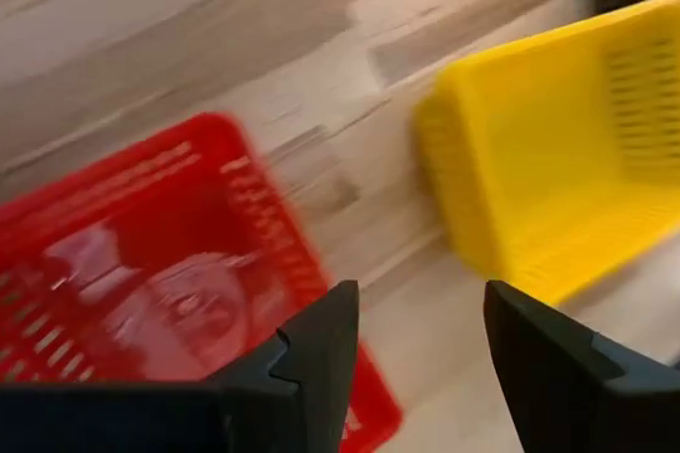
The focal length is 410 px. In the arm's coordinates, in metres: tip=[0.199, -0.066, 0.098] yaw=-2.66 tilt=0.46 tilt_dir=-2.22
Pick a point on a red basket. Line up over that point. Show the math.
Red basket: pixel (151, 263)
Where the gripper would land: (320, 234)
Offset right in the image ≈ -0.078 m
Offset up in the image ≈ -0.008 m
Image right, in the arm's axes = (cos(yaw), sin(yaw)) = (cos(-2.66), sin(-2.66)) = (-0.886, -0.463)
Image up, in the arm's axes = (-sin(yaw), cos(yaw)) = (0.463, -0.886)
Move = offset right * image right + offset up * image up = -0.078 * (-0.886, -0.463) + (-0.008) * (0.463, -0.886) = (0.065, 0.043) m
Target = tip + move = (0.199, -0.066) + (0.065, 0.043) = (0.264, -0.023) m
Distance to move = sqrt(0.065^2 + 0.043^2) = 0.078 m
Lined up before moving (within 0.02 m)? 0.078 >= 0.02, so no
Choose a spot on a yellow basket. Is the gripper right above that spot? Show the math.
Yellow basket: pixel (568, 118)
Where the gripper would land: (320, 234)
Offset right in the image ≈ 0.168 m
Offset up in the image ≈ 0.066 m
Image right, in the arm's axes = (cos(yaw), sin(yaw)) = (cos(-2.66), sin(-2.66)) = (-0.886, -0.463)
Image up, in the arm's axes = (-sin(yaw), cos(yaw)) = (0.463, -0.886)
Move = offset right * image right + offset up * image up = 0.168 * (-0.886, -0.463) + 0.066 * (0.463, -0.886) = (-0.118, -0.136) m
Target = tip + move = (0.199, -0.066) + (-0.118, -0.136) = (0.081, -0.202) m
Distance to move = sqrt((-0.118)^2 + (-0.136)^2) = 0.180 m
Lined up (within 0.02 m)? 0.180 >= 0.02, so no
